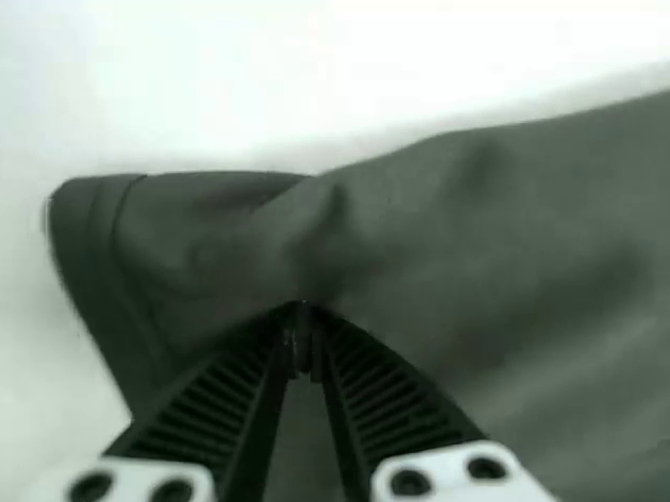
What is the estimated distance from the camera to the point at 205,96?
13.1cm

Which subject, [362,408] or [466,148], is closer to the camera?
[362,408]

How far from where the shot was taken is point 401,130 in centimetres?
13.8

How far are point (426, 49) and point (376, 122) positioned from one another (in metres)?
0.02

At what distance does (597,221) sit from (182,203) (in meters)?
0.11

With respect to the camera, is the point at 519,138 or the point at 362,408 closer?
the point at 362,408

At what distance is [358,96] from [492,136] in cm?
3.8

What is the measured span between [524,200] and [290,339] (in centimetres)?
7.2

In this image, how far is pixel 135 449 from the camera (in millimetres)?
80

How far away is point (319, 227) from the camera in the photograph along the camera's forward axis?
0.13 metres

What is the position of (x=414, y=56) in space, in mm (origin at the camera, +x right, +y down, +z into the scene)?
(22, -53, 131)

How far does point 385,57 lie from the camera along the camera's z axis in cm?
13.1

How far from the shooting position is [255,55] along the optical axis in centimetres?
12.8

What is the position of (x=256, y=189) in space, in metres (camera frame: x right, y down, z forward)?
(-0.021, -0.017, 0.129)

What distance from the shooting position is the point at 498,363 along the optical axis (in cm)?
14.1

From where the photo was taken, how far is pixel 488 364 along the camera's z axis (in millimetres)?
141
